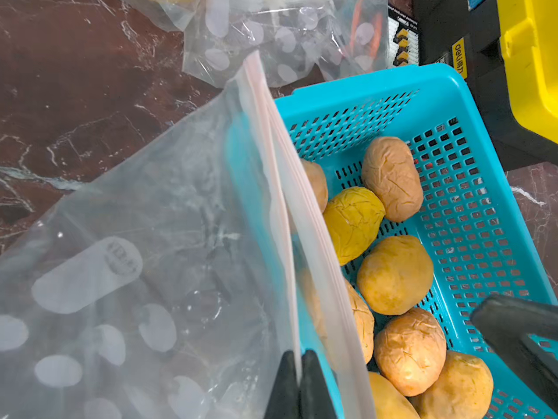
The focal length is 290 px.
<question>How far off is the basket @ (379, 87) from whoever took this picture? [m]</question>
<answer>I'd estimate 0.236 metres.</answer>
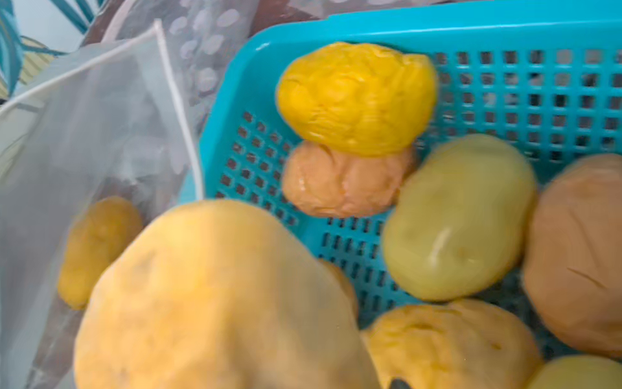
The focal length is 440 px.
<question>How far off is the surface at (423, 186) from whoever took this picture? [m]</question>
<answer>I'd estimate 0.255 metres.</answer>
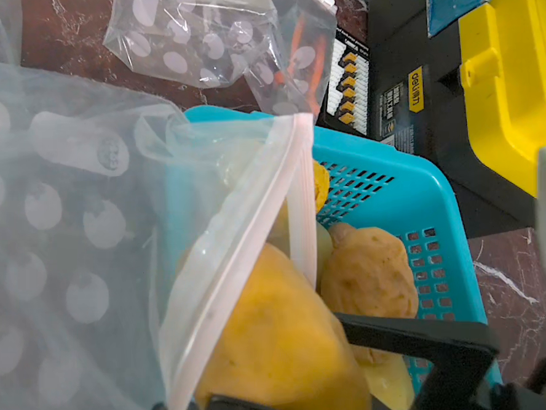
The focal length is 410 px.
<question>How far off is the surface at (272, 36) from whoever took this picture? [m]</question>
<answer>I'd estimate 0.451 metres.</answer>
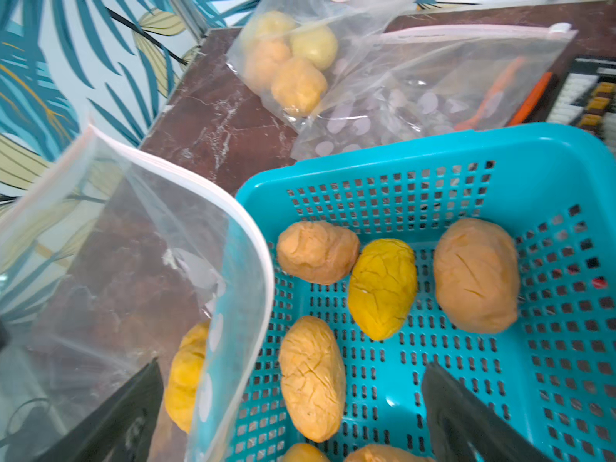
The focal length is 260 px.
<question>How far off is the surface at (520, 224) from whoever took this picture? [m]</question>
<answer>I'd estimate 0.222 metres.</answer>
